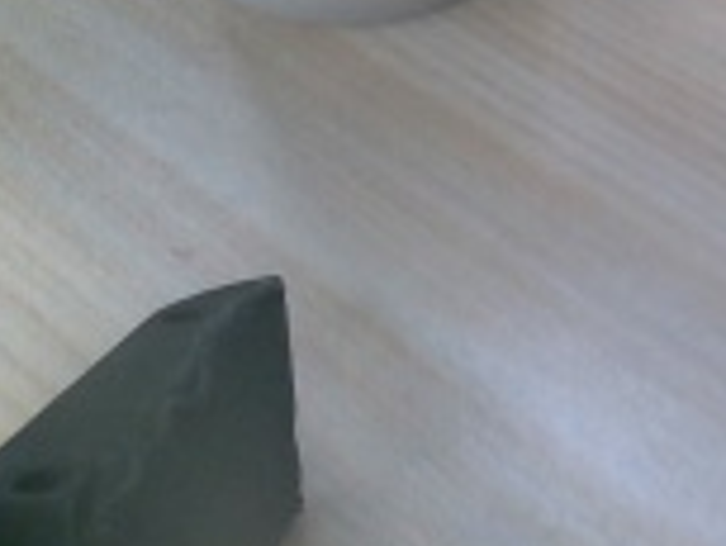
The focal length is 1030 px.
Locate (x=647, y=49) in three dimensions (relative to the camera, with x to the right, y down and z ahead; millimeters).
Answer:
(38, -30, 134)

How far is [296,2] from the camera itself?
0.141 meters

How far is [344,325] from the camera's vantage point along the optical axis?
0.393 ft

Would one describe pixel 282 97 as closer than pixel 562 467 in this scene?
No

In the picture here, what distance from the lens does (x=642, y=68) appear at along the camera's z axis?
0.133 meters

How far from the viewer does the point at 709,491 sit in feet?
0.336

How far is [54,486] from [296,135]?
0.076m

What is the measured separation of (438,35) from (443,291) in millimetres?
40

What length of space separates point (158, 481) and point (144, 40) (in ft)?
0.287

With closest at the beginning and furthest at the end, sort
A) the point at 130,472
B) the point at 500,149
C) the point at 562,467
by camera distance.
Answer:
1. the point at 130,472
2. the point at 562,467
3. the point at 500,149

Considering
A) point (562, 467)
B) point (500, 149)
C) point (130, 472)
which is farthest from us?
point (500, 149)

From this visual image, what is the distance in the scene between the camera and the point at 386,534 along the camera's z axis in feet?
0.349

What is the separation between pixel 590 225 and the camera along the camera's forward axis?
122 mm

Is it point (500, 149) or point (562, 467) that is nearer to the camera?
point (562, 467)

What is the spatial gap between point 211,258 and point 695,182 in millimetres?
59

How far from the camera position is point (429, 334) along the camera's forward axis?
0.117 meters

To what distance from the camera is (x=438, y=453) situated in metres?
0.110

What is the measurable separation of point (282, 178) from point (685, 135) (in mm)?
51

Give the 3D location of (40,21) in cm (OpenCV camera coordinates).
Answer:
(-4.2, -3.4, 15.1)

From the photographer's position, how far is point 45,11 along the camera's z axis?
152 millimetres

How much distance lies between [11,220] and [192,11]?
1.47 inches

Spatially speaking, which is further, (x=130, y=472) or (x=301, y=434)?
(x=301, y=434)

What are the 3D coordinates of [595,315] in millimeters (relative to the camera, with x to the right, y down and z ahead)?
(27, 5, 115)
